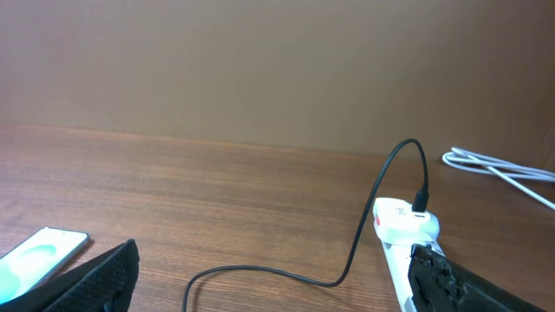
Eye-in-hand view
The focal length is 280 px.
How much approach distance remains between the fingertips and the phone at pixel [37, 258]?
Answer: That'd be 16.2 centimeters.
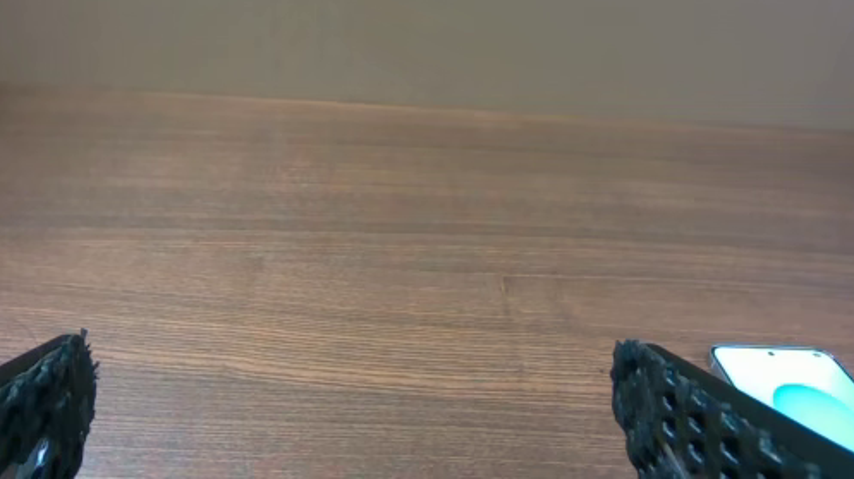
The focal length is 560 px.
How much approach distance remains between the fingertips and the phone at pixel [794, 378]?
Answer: That'd be 15.2 centimeters.
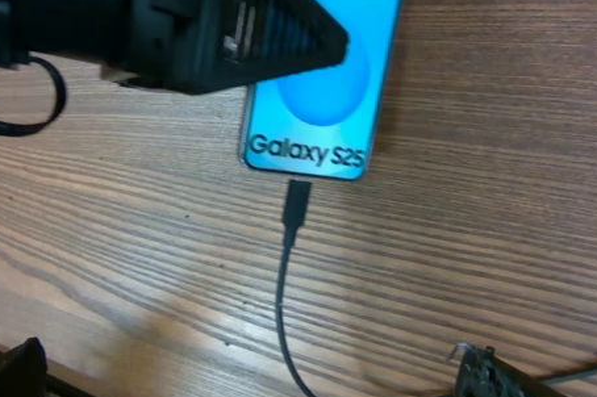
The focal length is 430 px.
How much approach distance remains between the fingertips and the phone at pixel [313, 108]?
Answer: That'd be 13.7 centimeters.
